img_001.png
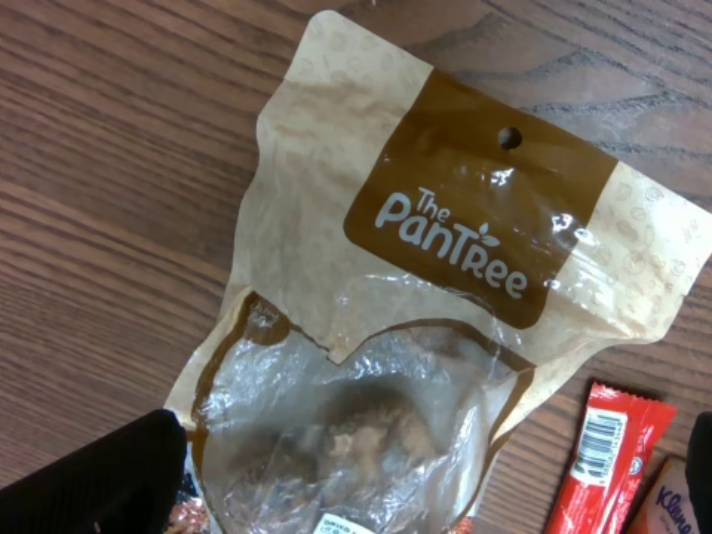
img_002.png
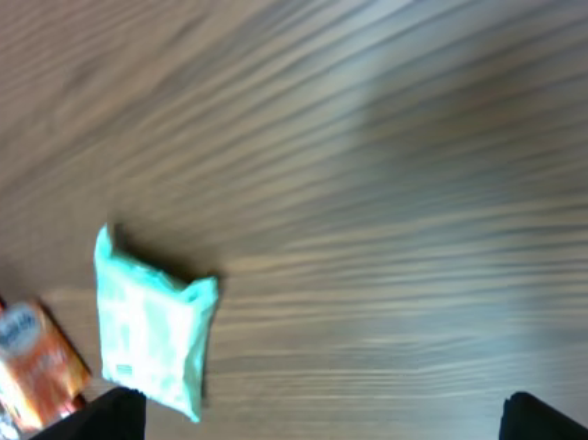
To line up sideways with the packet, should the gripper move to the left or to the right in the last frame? Left
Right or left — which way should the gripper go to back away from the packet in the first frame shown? Left
